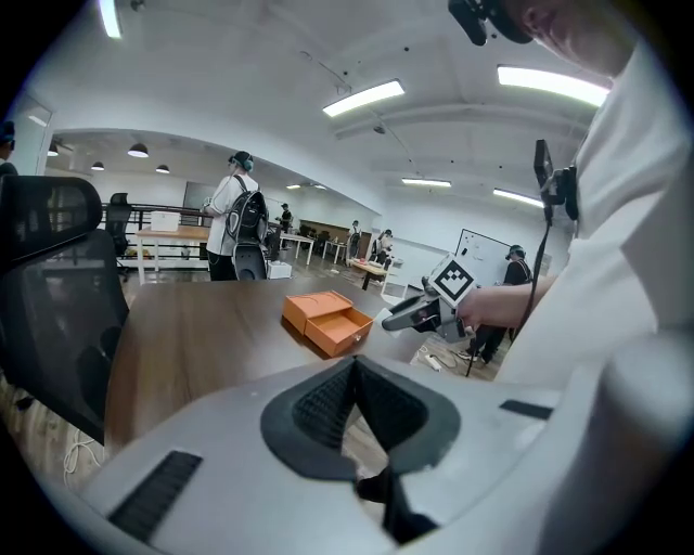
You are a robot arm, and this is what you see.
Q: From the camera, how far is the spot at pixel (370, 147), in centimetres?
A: It's roughly 345.1 cm from the lens.
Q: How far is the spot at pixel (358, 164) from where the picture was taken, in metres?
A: Close to 4.179 m.
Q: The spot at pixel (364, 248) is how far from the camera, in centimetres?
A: Looks like 569.4 cm.
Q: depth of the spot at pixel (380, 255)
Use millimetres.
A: Somewhere near 4852 mm.
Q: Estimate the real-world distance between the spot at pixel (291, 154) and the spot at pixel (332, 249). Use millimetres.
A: Close to 3362 mm.
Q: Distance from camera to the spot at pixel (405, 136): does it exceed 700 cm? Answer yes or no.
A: No
